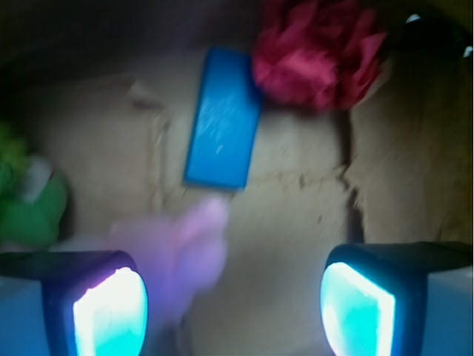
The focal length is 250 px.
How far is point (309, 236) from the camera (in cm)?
13.9
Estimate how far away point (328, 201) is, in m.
0.14
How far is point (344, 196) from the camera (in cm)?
14.2
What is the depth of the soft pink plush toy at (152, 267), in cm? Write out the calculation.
Real size ≈ 6.1 cm
Opposite edges: (137, 219), (170, 325)
Apparent size = sqrt((170 - 137)^2 + (325 - 219)^2) = 111 px
Depth = focal length * real size / apparent size = 250 * 6.1 / 111 = 13.7 cm
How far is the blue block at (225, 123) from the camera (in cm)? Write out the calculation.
Real size ≈ 7.1 cm
Opposite edges: (214, 186), (239, 52)
Apparent size = sqrt((239 - 214)^2 + (186 - 52)^2) = 136 px
Depth = focal length * real size / apparent size = 250 * 7.1 / 136 = 13.1 cm
